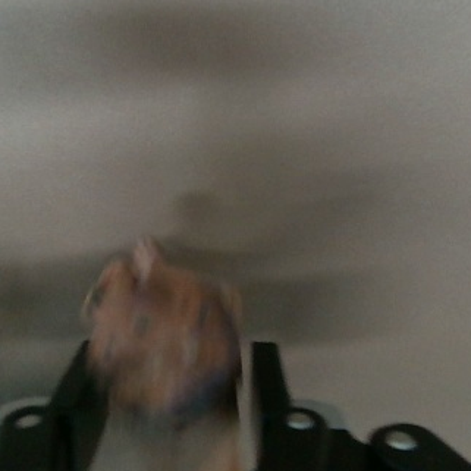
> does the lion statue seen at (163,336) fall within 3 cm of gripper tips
no
